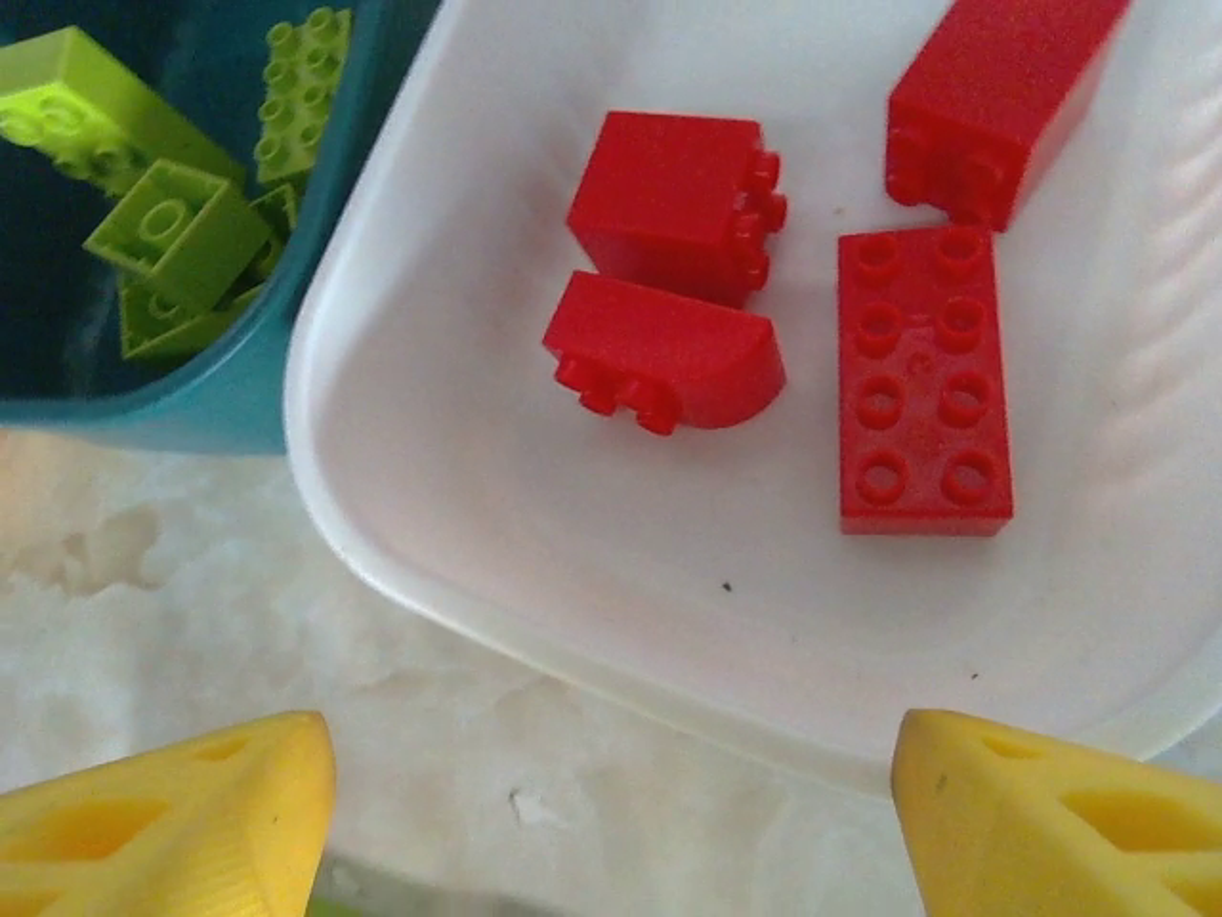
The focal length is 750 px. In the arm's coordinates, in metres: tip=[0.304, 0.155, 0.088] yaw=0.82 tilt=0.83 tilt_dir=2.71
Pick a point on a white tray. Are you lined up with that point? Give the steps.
White tray: pixel (676, 574)
Spot straight below the gripper: (729, 735)
Error right in the image ≈ -0.010 m
Error up in the image ≈ 0.036 m
Image right, in the arm's axes = (cos(yaw), sin(yaw)) = (cos(0.82), sin(0.82)) = (0.682, 0.731)
Image up, in the arm's axes = (-sin(yaw), cos(yaw)) = (-0.731, 0.682)
Move = error right × image right + error up × image up = -0.010 × (0.682, 0.731) + 0.036 × (-0.731, 0.682) = (-0.033, 0.017) m
New position = tip + move = (0.304, 0.155) + (-0.033, 0.017) = (0.271, 0.172) m
Length of the move = √((-0.033)² + 0.017²) = 0.037 m
Lined up (within 0.02 m)? 0.037 ≥ 0.02, so no
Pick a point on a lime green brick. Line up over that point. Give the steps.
Lime green brick: pixel (73, 106)
Spot straight below the gripper: (729, 735)
Error right in the image ≈ -0.161 m
Error up in the image ≈ 0.164 m
Image right, in the arm's axes = (cos(yaw), sin(yaw)) = (cos(0.82), sin(0.82)) = (0.682, 0.731)
Image up, in the arm's axes = (-sin(yaw), cos(yaw)) = (-0.731, 0.682)
Move = error right × image right + error up × image up = -0.161 × (0.682, 0.731) + 0.164 × (-0.731, 0.682) = (-0.230, -0.006) m
New position = tip + move = (0.304, 0.155) + (-0.230, -0.006) = (0.074, 0.149) m
Length of the move = √((-0.230)² + (-0.006)²) = 0.230 m
Already lined up (within 0.02 m)? 0.230 ≥ 0.02, so no
